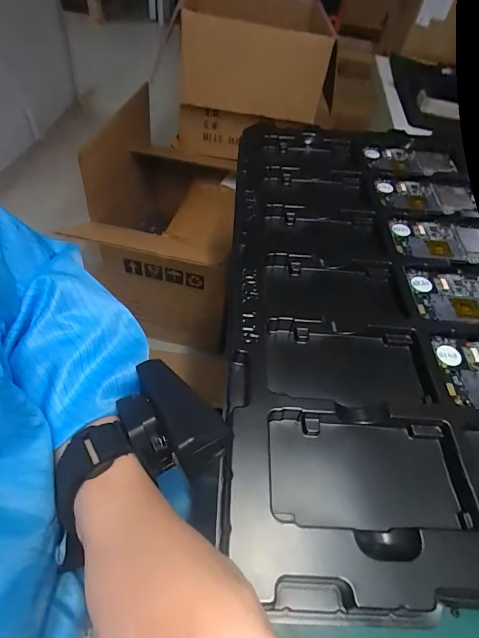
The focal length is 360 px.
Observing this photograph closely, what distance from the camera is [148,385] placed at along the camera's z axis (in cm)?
21.7

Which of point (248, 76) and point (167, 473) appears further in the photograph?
point (248, 76)

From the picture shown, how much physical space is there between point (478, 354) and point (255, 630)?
276 mm

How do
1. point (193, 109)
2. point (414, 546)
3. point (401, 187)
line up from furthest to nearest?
point (193, 109)
point (401, 187)
point (414, 546)

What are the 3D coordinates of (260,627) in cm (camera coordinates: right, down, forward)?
(0.9, 13.1, 15.3)

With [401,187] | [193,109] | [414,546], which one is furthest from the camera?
[193,109]

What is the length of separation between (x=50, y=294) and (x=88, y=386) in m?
0.068

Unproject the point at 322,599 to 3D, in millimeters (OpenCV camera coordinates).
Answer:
(47, 161, 208)

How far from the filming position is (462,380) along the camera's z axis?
0.298 metres

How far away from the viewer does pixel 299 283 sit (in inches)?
14.81

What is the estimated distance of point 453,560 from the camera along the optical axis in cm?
21.1

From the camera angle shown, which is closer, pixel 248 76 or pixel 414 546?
pixel 414 546

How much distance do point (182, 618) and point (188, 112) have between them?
1.149 m

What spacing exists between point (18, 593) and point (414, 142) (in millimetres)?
645

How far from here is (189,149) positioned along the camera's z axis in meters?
1.121

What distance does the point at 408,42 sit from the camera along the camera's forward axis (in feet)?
3.664

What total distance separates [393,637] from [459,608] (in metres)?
0.044

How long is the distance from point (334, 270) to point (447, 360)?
0.442 ft

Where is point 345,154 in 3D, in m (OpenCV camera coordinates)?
(0.153, -0.238, 0.525)

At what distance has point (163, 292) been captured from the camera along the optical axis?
1009 mm

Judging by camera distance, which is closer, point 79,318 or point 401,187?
point 79,318

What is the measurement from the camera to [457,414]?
0.270 meters

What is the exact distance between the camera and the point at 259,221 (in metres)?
0.403
